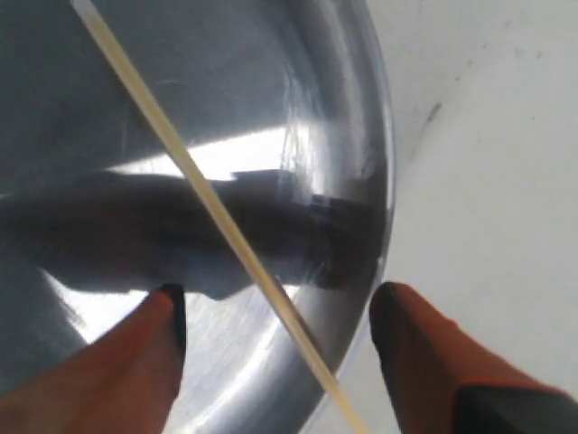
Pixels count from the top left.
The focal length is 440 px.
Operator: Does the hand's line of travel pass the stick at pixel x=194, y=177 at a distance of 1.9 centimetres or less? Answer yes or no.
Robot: no
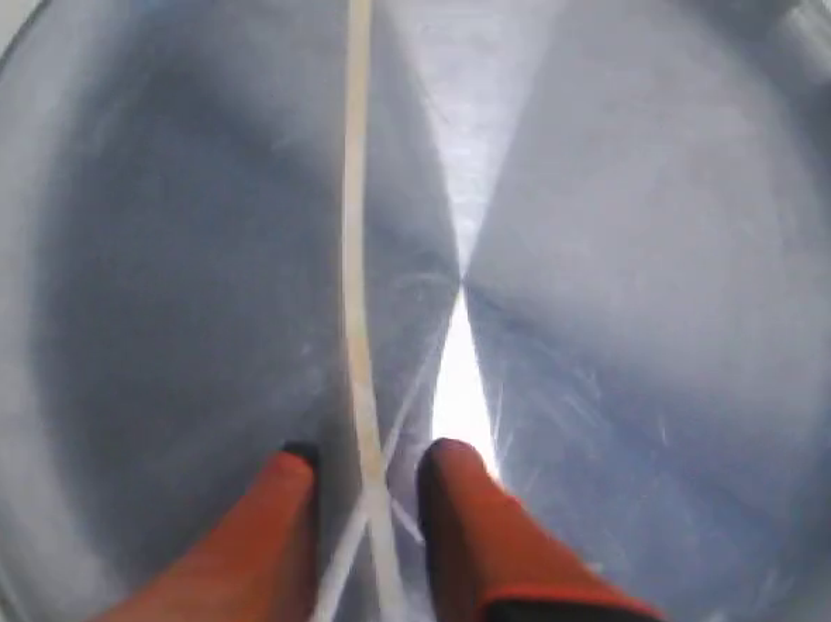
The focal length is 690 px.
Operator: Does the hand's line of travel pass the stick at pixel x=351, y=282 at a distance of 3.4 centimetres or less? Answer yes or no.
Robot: yes
